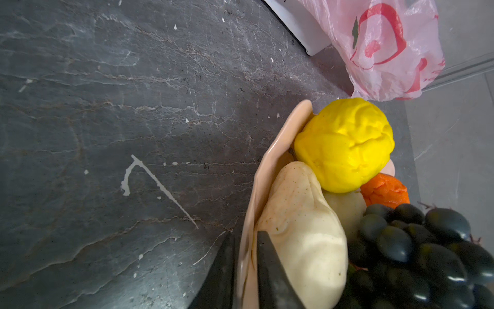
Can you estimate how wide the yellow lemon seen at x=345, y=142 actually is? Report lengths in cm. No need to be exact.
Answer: 6
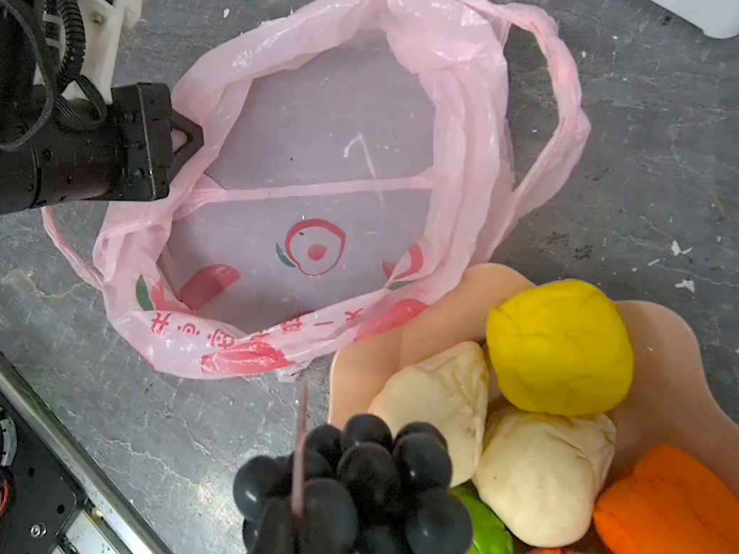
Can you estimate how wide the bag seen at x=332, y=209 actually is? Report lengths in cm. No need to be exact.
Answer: 22
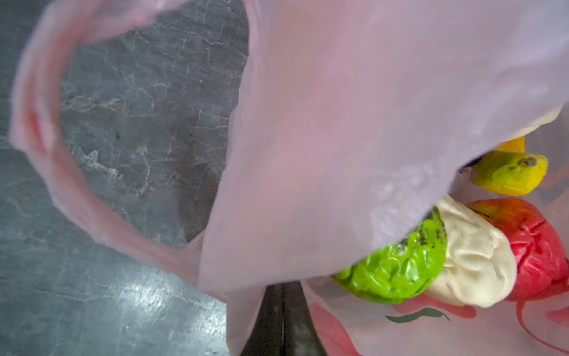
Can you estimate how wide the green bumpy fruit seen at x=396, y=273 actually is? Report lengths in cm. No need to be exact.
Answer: 3
